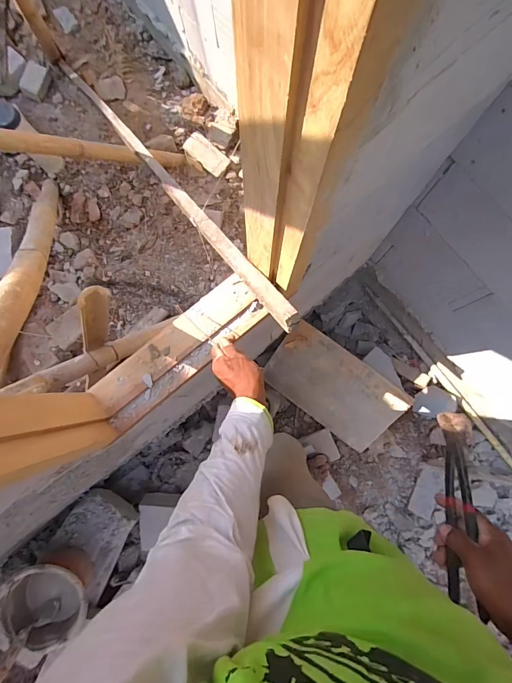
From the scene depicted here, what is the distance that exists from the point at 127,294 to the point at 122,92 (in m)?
1.00

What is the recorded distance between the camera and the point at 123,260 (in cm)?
147.5

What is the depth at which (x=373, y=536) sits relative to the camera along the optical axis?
468 millimetres

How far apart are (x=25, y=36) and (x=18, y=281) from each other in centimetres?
211.7

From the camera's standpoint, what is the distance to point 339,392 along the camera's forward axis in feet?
4.58

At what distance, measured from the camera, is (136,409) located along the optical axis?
26.13 inches

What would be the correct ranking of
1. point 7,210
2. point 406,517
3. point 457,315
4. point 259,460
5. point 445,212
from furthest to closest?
point 7,210, point 406,517, point 457,315, point 445,212, point 259,460

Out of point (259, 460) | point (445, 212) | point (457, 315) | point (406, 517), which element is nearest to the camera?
point (259, 460)

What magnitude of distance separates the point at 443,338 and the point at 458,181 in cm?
65.2

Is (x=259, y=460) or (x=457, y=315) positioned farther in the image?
(x=457, y=315)

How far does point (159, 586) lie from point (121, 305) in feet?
4.44

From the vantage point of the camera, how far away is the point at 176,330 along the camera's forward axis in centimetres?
67.6

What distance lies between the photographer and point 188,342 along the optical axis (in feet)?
2.21

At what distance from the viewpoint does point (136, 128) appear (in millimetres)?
1646

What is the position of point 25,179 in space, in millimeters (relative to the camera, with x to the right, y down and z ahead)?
(-1074, -751, 1635)

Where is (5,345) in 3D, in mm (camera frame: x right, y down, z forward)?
(-279, 4, 390)

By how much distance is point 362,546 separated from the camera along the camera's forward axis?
1.372 feet

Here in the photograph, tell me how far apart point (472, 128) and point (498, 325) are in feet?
1.83

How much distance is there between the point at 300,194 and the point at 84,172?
5.419 ft

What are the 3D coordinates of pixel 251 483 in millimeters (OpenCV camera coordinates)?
(-5, 168, 417)

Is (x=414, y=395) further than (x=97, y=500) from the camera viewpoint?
Yes

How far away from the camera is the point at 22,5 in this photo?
1.14 m

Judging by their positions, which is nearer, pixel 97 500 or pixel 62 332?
pixel 97 500
